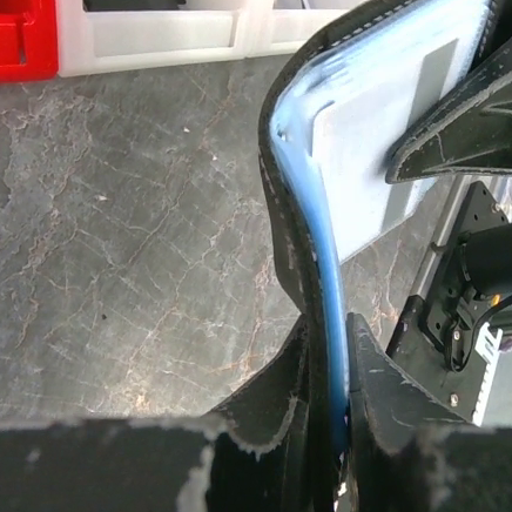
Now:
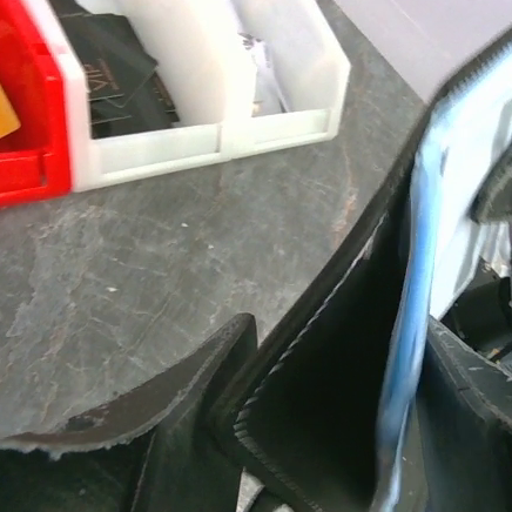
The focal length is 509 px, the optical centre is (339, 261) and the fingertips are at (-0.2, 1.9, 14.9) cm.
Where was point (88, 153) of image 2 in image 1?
[79, 29]
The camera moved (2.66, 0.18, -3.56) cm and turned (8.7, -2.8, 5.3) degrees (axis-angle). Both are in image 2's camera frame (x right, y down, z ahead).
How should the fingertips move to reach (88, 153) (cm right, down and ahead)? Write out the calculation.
Match in image 1: (79, 29)
Lens distortion: small
Without the rotation = (79, 29) rotated by (-8.7, 2.8, -5.3) degrees = (106, 143)
Shift in x = 106 - 88 = 18 px
Pixels from centre = 106 - 339 = -233 px
Depth = (focal length * move right - pixels from centre * move ahead) / shift = (509 * 2.66 - (-233) * (-3.56)) / 18 = (1353.94 - 829.48) / 18 = 524.46 / 18 = 29.1 cm
Right of the camera ≈ -14.5 cm
Down from the camera ≈ -6.2 cm
From the fingertips = (right, down, depth) - fingertips = (-14.5, -6.2, 29.1) - (-0.2, 1.9, 14.9) = (-14.3, -8.1, 14.2) cm
Is that point where the fingertips would close? no
